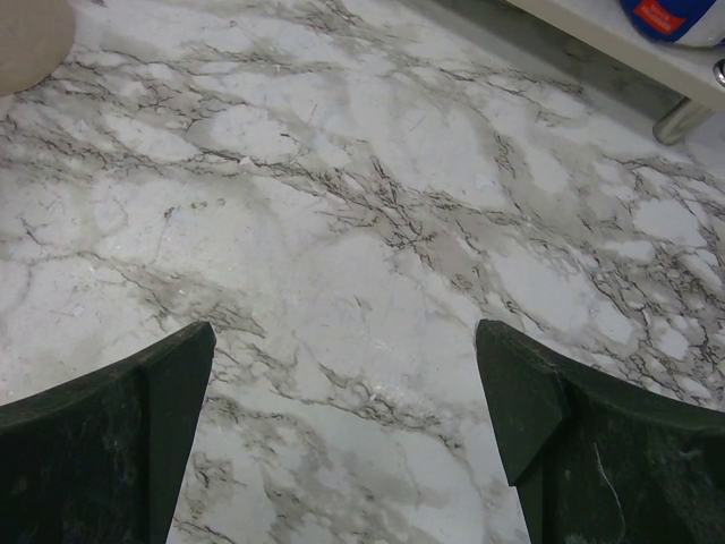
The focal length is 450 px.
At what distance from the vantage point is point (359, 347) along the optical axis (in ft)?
0.950

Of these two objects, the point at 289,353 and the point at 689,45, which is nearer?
the point at 289,353

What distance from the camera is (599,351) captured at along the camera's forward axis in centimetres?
30.4

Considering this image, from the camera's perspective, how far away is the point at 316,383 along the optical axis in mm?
280

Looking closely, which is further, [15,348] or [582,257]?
[582,257]

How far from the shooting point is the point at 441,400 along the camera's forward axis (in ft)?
0.930

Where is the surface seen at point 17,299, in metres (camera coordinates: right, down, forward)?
(-0.220, 0.016, 0.279)

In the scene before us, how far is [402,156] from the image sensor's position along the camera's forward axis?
34.0 centimetres

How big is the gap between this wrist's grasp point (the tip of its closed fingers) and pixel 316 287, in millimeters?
154

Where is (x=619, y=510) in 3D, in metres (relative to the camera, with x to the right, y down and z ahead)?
(0.041, 0.038, 0.071)

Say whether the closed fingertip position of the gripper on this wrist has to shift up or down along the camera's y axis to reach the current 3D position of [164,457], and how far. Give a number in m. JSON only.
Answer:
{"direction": "down", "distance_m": 0.028}

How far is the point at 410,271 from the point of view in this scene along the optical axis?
0.311 m

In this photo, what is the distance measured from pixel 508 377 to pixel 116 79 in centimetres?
36.4

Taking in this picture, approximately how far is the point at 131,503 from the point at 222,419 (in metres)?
0.180

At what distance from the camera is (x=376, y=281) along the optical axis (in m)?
0.306

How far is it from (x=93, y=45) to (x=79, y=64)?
0.020 metres

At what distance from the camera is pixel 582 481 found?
80mm

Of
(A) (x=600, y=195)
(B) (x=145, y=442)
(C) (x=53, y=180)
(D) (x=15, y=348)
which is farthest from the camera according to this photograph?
(A) (x=600, y=195)

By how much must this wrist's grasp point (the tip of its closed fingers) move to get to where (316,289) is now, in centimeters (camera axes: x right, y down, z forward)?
(-2.5, -0.8, 15.1)

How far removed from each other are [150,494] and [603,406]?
0.099 metres

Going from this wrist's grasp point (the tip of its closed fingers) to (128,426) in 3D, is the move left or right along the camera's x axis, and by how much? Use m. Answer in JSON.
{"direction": "left", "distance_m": 0.043}

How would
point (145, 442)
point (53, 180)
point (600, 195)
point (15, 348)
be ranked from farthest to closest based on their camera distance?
1. point (600, 195)
2. point (53, 180)
3. point (15, 348)
4. point (145, 442)

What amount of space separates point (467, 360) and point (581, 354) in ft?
0.266

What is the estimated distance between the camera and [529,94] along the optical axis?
37.3 cm

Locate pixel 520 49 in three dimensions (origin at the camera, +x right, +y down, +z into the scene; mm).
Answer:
(137, -197, 388)

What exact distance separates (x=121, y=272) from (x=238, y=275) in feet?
0.248
